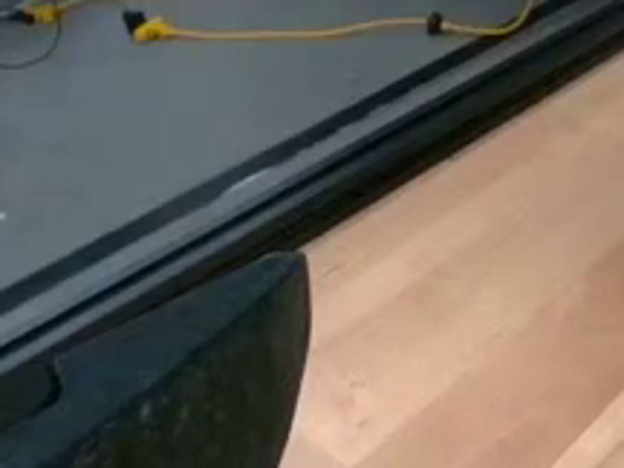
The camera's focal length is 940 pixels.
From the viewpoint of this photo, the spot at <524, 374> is 33 centimeters away.
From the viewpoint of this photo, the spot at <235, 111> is 199 centimeters away.
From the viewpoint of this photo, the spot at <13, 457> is 7 centimeters away.
